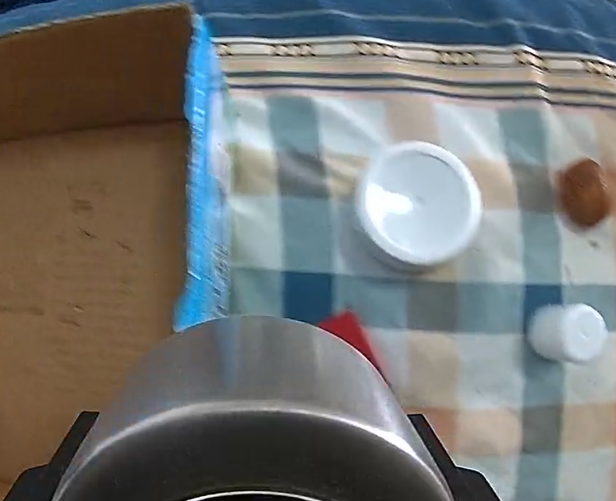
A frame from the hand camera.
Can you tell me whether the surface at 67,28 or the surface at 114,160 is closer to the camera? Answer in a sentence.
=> Pretty sure it's the surface at 67,28.
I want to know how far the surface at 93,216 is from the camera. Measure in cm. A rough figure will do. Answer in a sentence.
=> It's roughly 29 cm from the lens.
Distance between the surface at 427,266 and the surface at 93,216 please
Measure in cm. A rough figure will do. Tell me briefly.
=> Approximately 20 cm.
